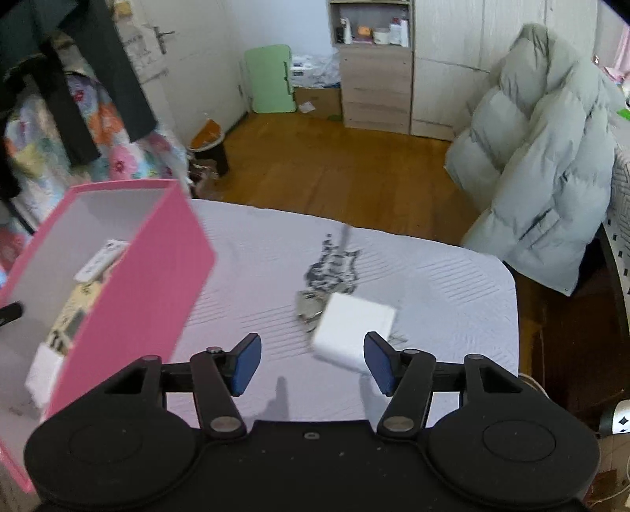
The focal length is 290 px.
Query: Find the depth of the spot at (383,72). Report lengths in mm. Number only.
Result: 1408
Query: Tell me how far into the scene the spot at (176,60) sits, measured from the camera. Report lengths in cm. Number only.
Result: 127.2
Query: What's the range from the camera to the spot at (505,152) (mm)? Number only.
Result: 584
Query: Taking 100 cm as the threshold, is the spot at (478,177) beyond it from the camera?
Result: no
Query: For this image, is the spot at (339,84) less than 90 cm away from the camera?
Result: no
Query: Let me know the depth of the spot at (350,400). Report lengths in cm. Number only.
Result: 21.2
